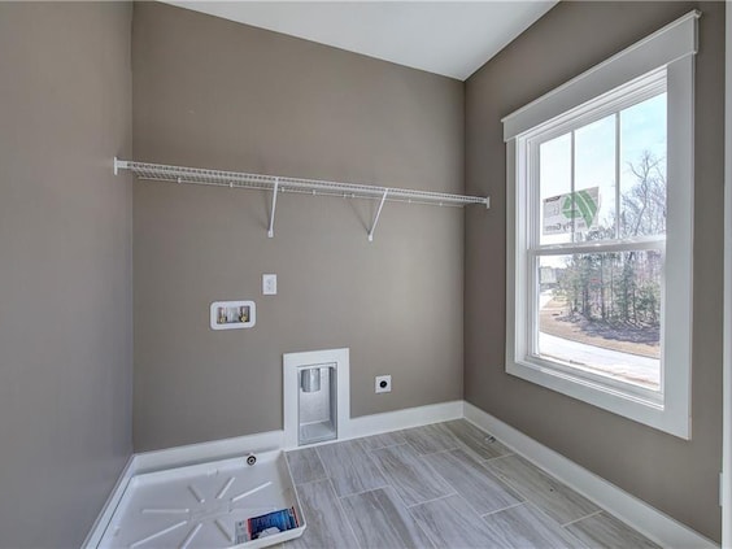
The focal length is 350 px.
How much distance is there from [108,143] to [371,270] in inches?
59.9

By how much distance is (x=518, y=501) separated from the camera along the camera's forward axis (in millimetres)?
1667

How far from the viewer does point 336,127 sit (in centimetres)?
232

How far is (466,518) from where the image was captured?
157 cm

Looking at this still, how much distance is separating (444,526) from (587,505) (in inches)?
28.0

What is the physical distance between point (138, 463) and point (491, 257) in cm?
239

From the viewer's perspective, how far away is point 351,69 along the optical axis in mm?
2365

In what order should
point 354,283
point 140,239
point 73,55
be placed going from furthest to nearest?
1. point 354,283
2. point 140,239
3. point 73,55

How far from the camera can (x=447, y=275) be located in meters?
2.63

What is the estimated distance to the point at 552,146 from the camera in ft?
6.56

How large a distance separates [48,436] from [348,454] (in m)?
1.49

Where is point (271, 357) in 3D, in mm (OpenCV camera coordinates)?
(-565, 505, 2182)

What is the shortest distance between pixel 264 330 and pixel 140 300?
657mm

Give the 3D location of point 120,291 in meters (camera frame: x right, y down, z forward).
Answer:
(-1.17, 0.08, 1.75)

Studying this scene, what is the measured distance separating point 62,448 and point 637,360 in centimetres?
221

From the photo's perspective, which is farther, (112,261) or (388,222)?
(388,222)

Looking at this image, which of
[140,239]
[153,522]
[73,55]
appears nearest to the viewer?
[73,55]

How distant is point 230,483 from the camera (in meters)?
1.86

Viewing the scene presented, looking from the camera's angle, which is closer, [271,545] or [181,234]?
[271,545]

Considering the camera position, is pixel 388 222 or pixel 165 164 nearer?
pixel 165 164

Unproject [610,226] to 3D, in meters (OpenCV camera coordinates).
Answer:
(1.18, -0.23, 1.64)

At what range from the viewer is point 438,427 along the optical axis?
2494mm

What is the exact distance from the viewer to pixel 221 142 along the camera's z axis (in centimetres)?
209
